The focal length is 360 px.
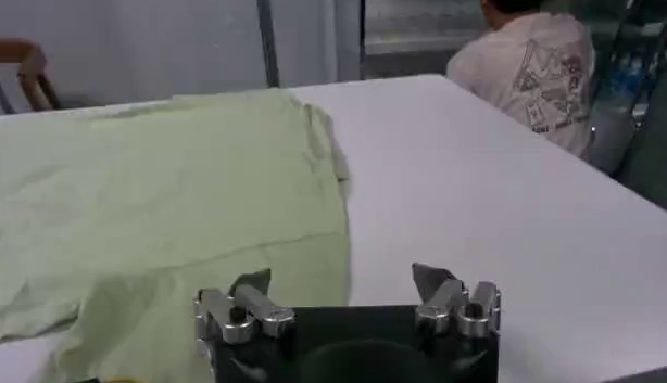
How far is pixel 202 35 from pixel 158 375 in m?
1.815

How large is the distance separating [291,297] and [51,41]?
199.0cm

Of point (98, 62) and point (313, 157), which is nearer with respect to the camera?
point (313, 157)

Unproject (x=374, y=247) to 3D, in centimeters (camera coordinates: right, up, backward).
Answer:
(3.4, -4.8, -30.4)

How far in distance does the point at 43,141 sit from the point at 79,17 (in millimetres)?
1485

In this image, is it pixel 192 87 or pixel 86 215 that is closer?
pixel 86 215

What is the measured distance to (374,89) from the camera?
0.649m

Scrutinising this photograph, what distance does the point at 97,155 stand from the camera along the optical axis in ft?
1.530

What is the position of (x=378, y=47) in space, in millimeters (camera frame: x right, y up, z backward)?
(152, 487, -1224)

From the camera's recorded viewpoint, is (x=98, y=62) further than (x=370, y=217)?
Yes

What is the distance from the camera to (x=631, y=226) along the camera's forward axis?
31.4cm

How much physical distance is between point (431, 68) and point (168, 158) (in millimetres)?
1489

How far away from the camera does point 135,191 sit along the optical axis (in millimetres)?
390

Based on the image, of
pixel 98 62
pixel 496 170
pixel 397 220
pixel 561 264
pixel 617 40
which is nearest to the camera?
pixel 561 264

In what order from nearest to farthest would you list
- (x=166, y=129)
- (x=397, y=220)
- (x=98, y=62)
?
(x=397, y=220) → (x=166, y=129) → (x=98, y=62)

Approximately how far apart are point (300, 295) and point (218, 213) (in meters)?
0.135

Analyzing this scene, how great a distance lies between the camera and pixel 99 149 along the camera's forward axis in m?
0.482

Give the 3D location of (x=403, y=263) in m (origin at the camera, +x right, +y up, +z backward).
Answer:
(0.056, -0.058, -0.288)

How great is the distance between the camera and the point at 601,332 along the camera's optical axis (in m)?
0.229

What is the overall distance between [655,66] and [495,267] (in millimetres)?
1763

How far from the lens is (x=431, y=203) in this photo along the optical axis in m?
0.354

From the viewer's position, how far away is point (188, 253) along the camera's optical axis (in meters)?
0.309

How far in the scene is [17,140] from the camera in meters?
0.515
